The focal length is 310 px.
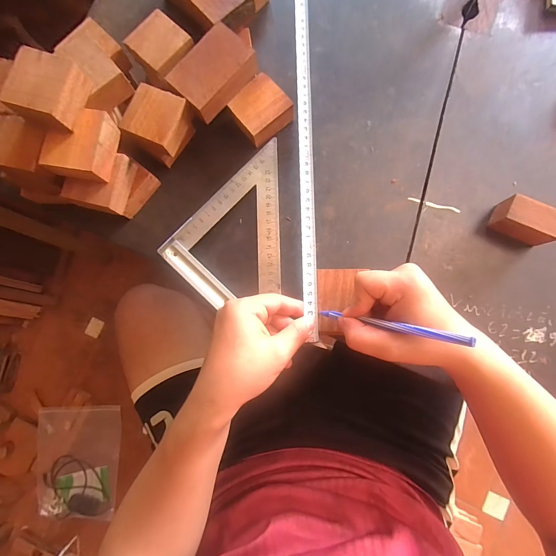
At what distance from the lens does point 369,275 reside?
25.9cm

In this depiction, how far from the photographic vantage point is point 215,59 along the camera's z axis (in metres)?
0.32

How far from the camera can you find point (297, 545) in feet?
1.01

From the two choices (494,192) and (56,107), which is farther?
(494,192)

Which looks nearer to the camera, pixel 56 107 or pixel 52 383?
pixel 56 107

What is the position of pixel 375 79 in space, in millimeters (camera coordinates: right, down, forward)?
(118, -242, 374)

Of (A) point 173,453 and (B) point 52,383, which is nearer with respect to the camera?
(A) point 173,453

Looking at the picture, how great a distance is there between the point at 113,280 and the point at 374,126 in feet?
3.91

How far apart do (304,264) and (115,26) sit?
0.41m

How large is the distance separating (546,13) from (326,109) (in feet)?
0.93

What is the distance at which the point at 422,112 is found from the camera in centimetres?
36.6

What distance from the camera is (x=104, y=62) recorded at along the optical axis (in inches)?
11.94

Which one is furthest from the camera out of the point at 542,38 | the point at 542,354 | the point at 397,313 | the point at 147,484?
the point at 542,38

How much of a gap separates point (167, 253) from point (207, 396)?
168 mm

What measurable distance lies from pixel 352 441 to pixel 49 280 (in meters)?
1.29

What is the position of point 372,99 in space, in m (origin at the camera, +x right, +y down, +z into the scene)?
(0.114, -0.215, 0.372)

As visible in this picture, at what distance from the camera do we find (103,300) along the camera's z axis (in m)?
1.24

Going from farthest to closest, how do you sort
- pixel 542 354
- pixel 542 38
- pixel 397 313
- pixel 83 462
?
pixel 83 462 → pixel 542 38 → pixel 542 354 → pixel 397 313

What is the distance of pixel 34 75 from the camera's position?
276 millimetres

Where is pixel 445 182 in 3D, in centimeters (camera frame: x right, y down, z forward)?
(19.1, -10.8, 35.1)

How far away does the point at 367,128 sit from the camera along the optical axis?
0.37 meters

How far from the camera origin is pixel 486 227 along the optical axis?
343 millimetres

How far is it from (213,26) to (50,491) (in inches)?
61.67
